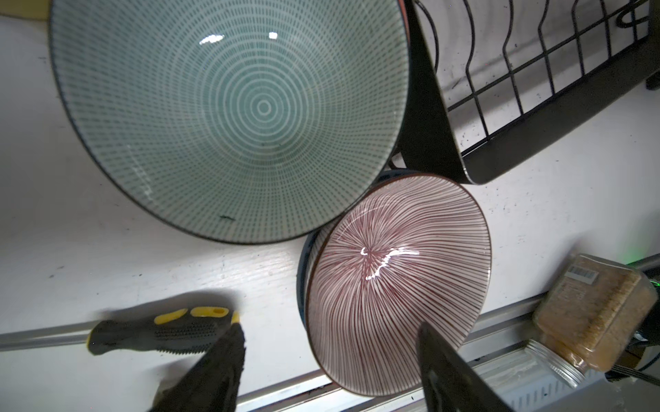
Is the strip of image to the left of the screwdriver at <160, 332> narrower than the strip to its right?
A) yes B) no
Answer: A) yes
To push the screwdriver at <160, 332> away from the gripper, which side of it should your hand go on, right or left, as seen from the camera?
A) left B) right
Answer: B) right
